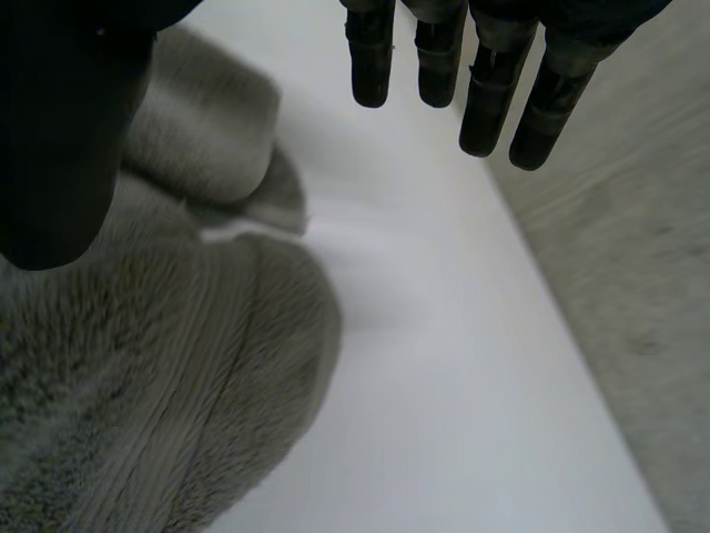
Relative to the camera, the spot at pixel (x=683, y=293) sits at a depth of 49.0 cm.
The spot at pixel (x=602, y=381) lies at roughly 54.3 cm from the camera.
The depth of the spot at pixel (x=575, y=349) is 55.7 cm.
